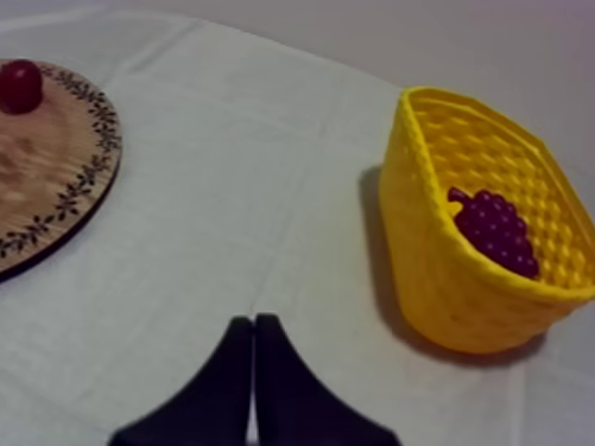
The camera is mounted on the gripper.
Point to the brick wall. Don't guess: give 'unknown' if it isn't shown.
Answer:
unknown
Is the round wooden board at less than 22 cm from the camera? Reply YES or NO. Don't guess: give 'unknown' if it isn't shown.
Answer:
NO
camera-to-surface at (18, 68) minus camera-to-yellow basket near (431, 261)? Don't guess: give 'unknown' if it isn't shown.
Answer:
Depth-wise, the surface at (18, 68) exceeds the yellow basket near (431, 261) by 7.2 cm.
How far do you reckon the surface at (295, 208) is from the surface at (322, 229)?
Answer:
The Euclidean distance from the surface at (295, 208) to the surface at (322, 229) measures 3.0 cm.
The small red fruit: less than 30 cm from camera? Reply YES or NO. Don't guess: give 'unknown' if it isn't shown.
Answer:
NO
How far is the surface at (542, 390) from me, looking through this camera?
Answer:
The surface at (542, 390) is at a depth of 32.8 cm.
